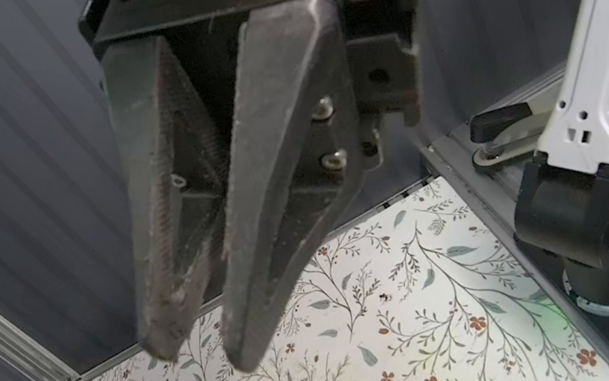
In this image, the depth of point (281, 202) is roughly twelve centimetres.
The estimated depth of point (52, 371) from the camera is seventy-seven centimetres.
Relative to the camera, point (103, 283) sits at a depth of seventy-two centimetres.
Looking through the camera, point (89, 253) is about sixty-nine centimetres away.
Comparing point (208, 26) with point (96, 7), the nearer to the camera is point (208, 26).
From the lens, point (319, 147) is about fourteen centimetres away.
